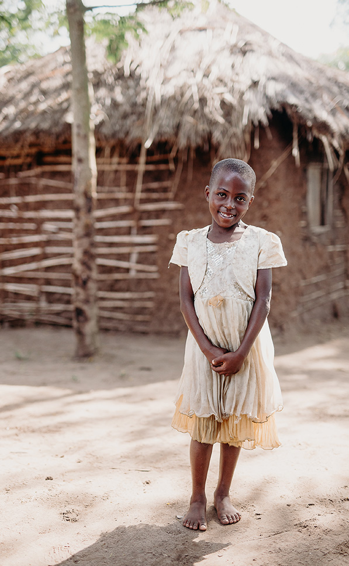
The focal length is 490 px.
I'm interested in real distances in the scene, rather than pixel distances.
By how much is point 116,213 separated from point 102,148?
78 centimetres

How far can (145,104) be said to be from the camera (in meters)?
5.41

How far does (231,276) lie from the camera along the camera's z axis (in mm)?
1936

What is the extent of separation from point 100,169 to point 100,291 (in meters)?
1.49

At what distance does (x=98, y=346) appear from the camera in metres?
4.87

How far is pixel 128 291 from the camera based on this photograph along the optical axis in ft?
19.8

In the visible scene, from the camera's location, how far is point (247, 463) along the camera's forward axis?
102 inches

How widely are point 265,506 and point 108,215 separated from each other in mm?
4470

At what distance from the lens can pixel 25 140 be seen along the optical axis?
582 centimetres

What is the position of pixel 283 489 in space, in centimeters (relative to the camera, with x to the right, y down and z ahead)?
(51, 97, 229)

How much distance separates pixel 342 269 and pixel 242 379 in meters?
5.28

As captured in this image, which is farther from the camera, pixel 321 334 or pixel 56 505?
pixel 321 334

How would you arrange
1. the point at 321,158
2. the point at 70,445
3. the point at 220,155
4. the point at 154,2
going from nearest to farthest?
the point at 70,445 → the point at 154,2 → the point at 220,155 → the point at 321,158

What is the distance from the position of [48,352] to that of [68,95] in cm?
301

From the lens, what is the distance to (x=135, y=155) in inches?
229

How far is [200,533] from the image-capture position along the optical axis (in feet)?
6.33

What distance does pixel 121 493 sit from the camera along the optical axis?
2256 mm

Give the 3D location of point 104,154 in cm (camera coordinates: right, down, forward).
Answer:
(-83, -154, 586)

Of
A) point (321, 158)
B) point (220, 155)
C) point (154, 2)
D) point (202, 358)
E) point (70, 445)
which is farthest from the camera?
point (321, 158)

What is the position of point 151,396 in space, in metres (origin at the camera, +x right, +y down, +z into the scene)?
(-0.18, 0.88, 3.79)

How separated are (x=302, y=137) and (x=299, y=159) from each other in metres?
0.26

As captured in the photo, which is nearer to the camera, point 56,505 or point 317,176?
point 56,505

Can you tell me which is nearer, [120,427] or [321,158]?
[120,427]
